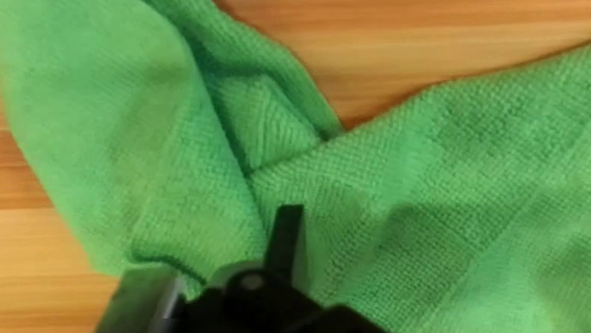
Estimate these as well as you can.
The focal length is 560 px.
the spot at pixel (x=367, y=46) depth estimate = 17.9 cm
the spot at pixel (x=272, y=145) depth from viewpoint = 18.6 cm
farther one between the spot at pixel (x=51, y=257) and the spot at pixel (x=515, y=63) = the spot at pixel (x=51, y=257)
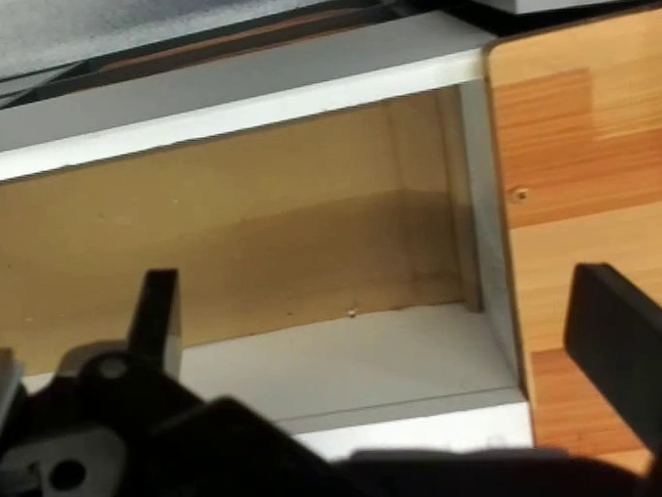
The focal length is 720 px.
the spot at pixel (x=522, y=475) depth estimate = 9.7 cm
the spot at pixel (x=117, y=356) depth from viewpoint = 11.4 cm
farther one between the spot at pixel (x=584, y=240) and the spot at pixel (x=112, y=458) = the spot at pixel (x=584, y=240)
